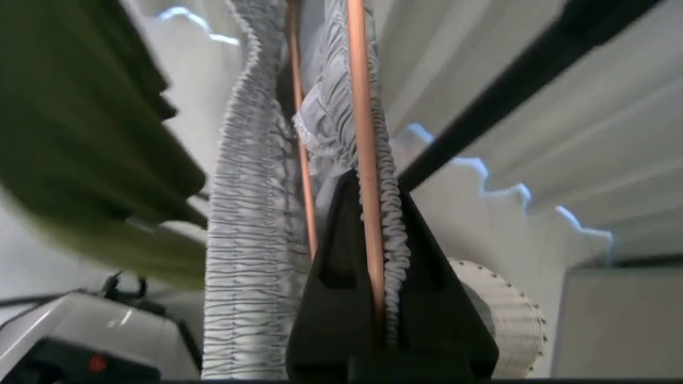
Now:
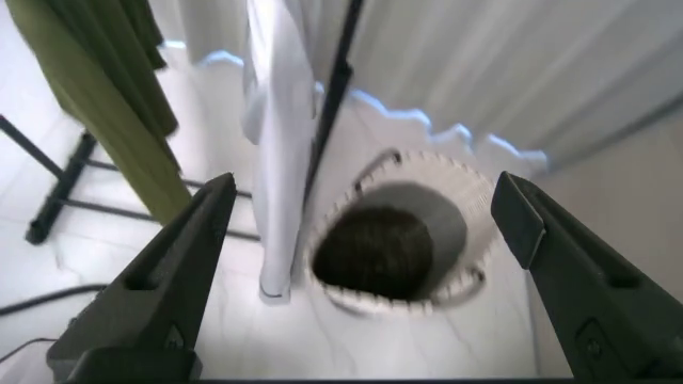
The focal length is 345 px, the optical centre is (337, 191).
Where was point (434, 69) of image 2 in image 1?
[507, 128]
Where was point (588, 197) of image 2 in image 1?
[652, 320]
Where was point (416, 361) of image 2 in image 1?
out of view
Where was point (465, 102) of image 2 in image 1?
[534, 168]
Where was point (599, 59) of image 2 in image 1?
out of view
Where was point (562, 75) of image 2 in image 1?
[665, 174]
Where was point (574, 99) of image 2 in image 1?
[671, 200]
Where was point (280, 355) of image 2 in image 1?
out of view
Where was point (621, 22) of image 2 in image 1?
out of view
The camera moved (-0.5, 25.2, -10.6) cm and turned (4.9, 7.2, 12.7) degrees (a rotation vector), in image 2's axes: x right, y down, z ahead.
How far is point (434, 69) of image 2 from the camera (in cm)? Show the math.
In image 1: (507, 128)
Lens distortion: small
Corrected for the turn = (507, 128) rotated by (-4.9, -7.2, -12.7) degrees = (441, 131)
Parallax in y = 131 - 69 = 62 px
Pixels from centre = 131 - 191 = -60 px
Depth = (focal length * move down - pixels from centre * move ahead) / parallax = (345 * 25.2 - (-60) * (-10.6)) / 62 = (8694 - 636) / 62 = 8058 / 62 = 130.0 cm
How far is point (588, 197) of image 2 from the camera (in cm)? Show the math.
In image 1: (652, 320)
Lens distortion: too large to triangulate
Depth by eye: about 121.4 cm
